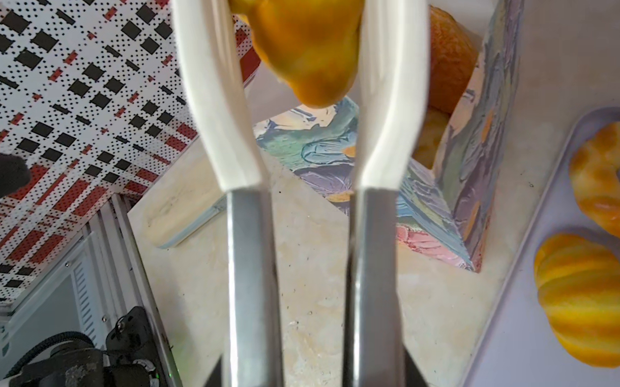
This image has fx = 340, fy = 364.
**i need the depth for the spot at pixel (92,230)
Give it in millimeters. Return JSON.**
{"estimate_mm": 634}

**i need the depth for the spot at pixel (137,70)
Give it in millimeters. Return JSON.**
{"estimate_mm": 511}

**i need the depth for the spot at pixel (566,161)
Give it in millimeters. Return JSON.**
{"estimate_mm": 333}

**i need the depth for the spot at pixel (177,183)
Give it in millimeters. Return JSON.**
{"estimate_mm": 508}

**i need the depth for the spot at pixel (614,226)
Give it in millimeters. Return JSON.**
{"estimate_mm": 293}

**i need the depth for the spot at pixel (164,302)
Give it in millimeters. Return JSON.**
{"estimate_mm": 513}

